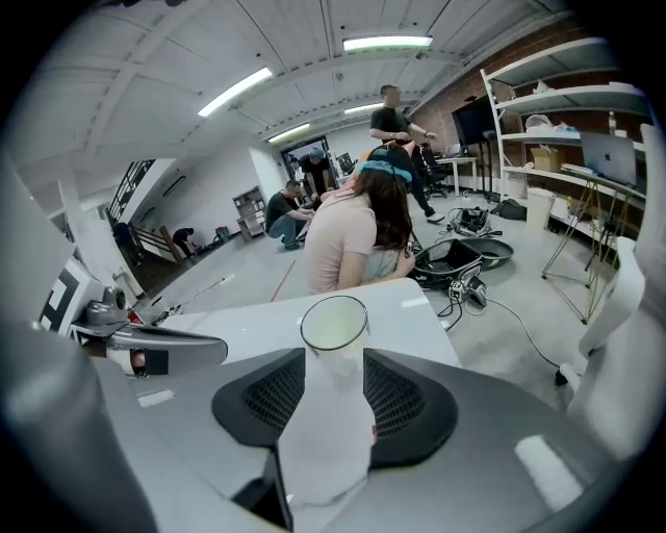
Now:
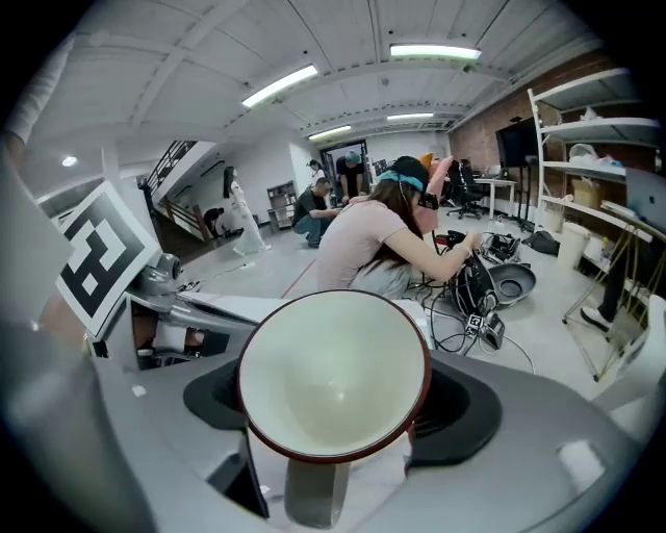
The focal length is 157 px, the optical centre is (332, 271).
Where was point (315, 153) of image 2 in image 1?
[277, 155]
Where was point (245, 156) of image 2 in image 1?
[205, 168]
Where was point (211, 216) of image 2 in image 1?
[181, 236]
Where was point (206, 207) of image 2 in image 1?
[174, 227]
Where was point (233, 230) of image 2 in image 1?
[205, 246]
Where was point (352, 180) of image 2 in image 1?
[318, 177]
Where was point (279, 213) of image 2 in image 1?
[249, 221]
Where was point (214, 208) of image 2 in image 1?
[183, 228]
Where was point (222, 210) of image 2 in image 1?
[191, 229]
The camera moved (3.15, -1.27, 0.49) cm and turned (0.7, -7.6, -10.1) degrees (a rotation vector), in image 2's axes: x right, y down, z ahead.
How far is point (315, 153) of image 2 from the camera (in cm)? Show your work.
Match in image 1: (277, 155)
Lens distortion: too large to triangulate
Estimated depth: about 491.3 cm
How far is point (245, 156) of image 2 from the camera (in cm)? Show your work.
Match in image 1: (205, 168)
Lens distortion: too large to triangulate
Estimated depth: about 358.0 cm
